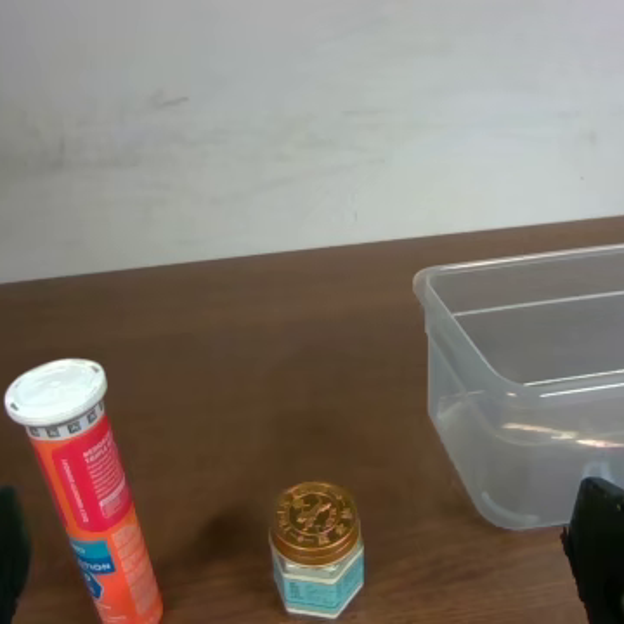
Could you tell me how far to the left or right the small gold-lidded jar is from the fingers? In mm, please. No need to be exact. Write numbers in words.
Answer:
Right six millimetres
gripper pushed 47 millimetres where it points... still short of the small gold-lidded jar?
Answer:
Yes
Advance the TCP 130 millimetres along its approach direction: would it remain short of the white cap?
Answer:
No
To line the tool tip up with the small gold-lidded jar, do you move up or down in the image?
Answer:
Down
Should the end effector go left or right so it's aligned with the white cap?
Answer:
Left
